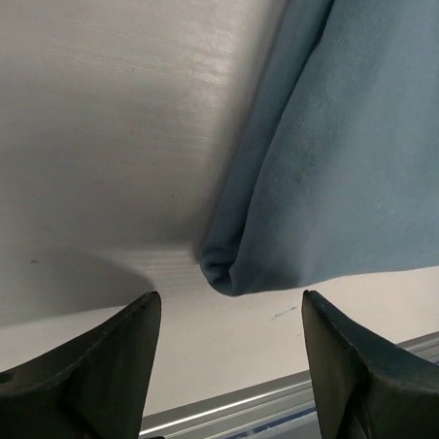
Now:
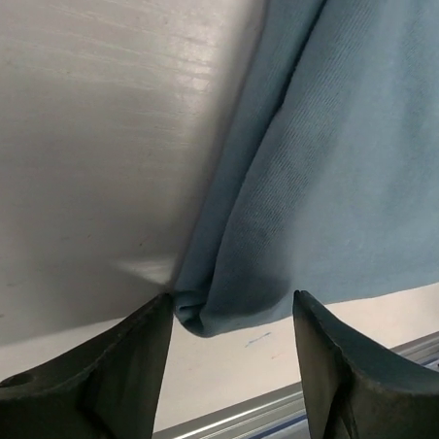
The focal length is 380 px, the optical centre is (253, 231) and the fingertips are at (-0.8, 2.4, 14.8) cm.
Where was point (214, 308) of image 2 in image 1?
[241, 269]
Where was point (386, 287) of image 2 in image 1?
[417, 260]
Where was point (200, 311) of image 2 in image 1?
[229, 268]
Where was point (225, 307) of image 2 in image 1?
[252, 271]
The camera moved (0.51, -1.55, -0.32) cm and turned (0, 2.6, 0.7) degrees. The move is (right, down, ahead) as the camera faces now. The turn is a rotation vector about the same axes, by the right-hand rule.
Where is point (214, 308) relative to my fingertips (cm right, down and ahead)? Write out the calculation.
Match in image 1: (241, 269)
Lens distortion: small
Corrected for the turn = (241, 269) rotated by (0, -2.6, -0.7) degrees = (224, 269)
Shift in y = 269 - 308 = -39 px
Pixels from centre = 269 - 231 = 38 px
Depth = (focal length * move down - pixels from centre * move ahead) / shift = (380 * (-1.55) - 38 * (-0.32)) / (-39) = (-589 - (-12.16)) / (-39) = -576.84 / (-39) = 14.8 cm
Right of the camera = (x - centre x) * depth / focal length = (214 - 253) * 14.8 / 380 = -1.5 cm
Down from the camera = (y - centre y) * depth / focal length = (308 - 231) * 14.8 / 380 = 3.0 cm
Offset = (right, down, depth) - fingertips = (-1.5, 3.0, 14.8) - (-0.8, 2.4, 14.8) = (-0.7, 0.6, 0.0) cm
Between the fingers? yes
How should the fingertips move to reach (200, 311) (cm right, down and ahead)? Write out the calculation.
Match in image 1: (229, 268)
Lens distortion: small
Corrected for the turn = (229, 268) rotated by (0, -2.6, -0.7) degrees = (212, 269)
Shift in y = 269 - 311 = -42 px
Pixels from centre = 269 - 231 = 38 px
Depth = (focal length * move down - pixels from centre * move ahead) / shift = (380 * (-1.55) - 38 * (-0.32)) / (-42) = (-589 - (-12.16)) / (-42) = -576.84 / (-42) = 13.7 cm
Right of the camera = (x - centre x) * depth / focal length = (200 - 253) * 13.7 / 380 = -1.9 cm
Down from the camera = (y - centre y) * depth / focal length = (311 - 231) * 13.7 / 380 = 2.9 cm
Offset = (right, down, depth) - fingertips = (-1.9, 2.9, 13.7) - (-0.8, 2.4, 14.8) = (-1.1, 0.5, -1.1) cm
Between the fingers? yes
